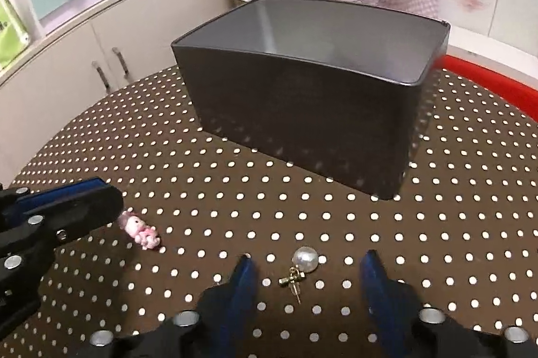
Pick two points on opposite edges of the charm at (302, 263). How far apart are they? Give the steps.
True size ≈ 2.1 cm
Edges: (290, 290), (310, 247)
Size in the image = √((310 - 290)² + (290 - 247)²) = 47 px
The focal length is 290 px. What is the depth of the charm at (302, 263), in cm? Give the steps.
Distance from the camera = focal length · true size / size in the image = 290 · 2.1 / 47 = 13.0 cm
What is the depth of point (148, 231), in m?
0.14
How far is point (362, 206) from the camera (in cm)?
14.9
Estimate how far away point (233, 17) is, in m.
0.17
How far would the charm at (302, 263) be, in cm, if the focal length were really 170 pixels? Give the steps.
Distance from the camera = focal length · true size / size in the image = 170 · 2.1 / 47 = 7.6 cm
